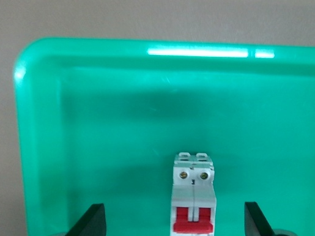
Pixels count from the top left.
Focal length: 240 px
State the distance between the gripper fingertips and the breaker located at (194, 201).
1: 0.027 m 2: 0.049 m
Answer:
1
